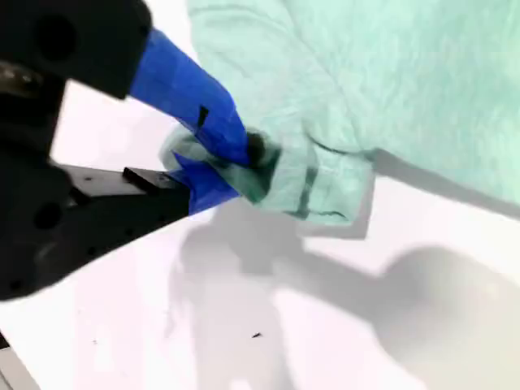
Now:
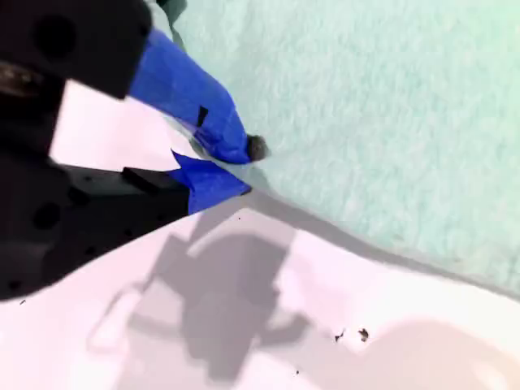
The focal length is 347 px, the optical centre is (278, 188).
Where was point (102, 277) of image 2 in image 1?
[404, 336]
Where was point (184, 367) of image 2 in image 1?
out of view
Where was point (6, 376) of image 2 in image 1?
out of view
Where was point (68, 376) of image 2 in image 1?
out of view
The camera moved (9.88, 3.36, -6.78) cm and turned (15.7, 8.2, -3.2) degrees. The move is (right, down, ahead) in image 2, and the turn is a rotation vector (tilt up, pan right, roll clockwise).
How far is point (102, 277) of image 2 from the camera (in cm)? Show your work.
Same point in image 1: (404, 336)
Lens distortion: too large to triangulate
Depth by eye ≈ 16.1 cm
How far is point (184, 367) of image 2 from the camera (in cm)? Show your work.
Same point in image 1: out of view, so can't triangulate
Depth by eye ≈ 13.0 cm
